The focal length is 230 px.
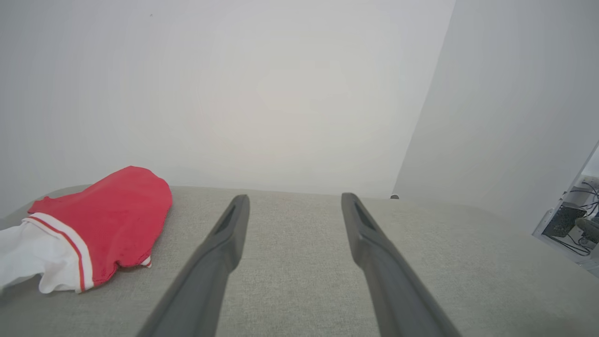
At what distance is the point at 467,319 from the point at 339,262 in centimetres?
15.8

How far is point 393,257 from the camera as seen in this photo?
6.8cm

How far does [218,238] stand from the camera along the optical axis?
7.6 cm

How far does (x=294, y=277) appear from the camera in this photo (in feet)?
0.94

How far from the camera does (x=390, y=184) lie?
0.80 metres

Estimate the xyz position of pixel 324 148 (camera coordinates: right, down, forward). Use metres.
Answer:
(0.080, -0.041, 0.695)

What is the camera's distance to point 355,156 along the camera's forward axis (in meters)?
0.73

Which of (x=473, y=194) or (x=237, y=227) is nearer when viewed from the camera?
(x=237, y=227)

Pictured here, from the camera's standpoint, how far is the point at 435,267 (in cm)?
31.9

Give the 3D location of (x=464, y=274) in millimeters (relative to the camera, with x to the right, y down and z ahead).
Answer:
(233, 156, 313)

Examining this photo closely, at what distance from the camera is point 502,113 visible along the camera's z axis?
2.565 ft

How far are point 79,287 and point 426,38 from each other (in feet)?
2.74

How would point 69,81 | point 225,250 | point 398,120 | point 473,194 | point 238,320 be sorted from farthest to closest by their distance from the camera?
point 473,194 → point 398,120 → point 69,81 → point 238,320 → point 225,250

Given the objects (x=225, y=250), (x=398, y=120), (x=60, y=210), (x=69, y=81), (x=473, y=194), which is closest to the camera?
(x=225, y=250)

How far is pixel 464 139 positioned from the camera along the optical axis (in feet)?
2.61

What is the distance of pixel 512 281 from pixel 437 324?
1.323ft

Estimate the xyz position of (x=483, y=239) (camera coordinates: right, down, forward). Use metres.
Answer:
(0.326, 0.136, 0.393)

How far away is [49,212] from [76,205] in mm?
29

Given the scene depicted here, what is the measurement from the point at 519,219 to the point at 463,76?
820 mm

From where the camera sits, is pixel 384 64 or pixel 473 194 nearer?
pixel 384 64

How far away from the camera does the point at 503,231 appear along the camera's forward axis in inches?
16.90

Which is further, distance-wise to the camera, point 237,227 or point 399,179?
point 399,179

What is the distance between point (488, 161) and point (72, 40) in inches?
51.18
